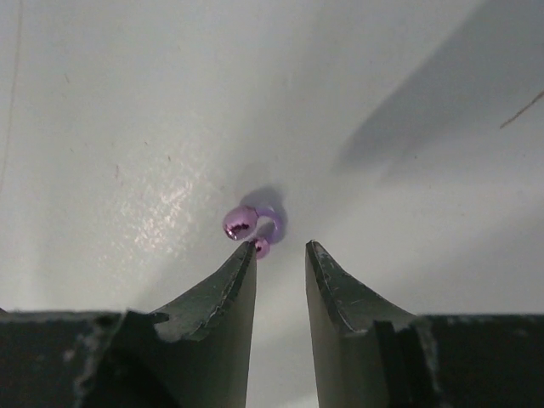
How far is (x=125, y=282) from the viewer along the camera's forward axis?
25.5 centimetres

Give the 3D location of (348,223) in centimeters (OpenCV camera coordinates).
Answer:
(3.6, 1.0, 17.3)

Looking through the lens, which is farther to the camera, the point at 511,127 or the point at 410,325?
the point at 511,127

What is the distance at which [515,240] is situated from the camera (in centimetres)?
15.0

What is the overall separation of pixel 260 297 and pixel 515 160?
149mm

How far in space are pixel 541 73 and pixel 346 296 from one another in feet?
0.336

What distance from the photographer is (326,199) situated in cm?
17.0

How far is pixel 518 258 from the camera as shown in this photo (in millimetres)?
154

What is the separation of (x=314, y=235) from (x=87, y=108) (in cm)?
13.1

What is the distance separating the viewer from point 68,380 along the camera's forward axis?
3.1cm

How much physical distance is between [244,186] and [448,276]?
107 mm

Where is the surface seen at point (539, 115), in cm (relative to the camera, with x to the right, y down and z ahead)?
(9.4, -3.1, 12.5)

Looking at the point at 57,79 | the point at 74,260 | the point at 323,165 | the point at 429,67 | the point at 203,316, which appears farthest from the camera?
the point at 74,260

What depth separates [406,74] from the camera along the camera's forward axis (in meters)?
0.132

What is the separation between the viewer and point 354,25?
0.423ft

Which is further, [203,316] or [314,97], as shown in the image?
[314,97]

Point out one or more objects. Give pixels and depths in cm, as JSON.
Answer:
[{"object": "purple earbud", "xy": [242, 222], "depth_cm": 18.2}, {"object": "table", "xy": [71, 127], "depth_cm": 19.6}]

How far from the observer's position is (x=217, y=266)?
0.217m
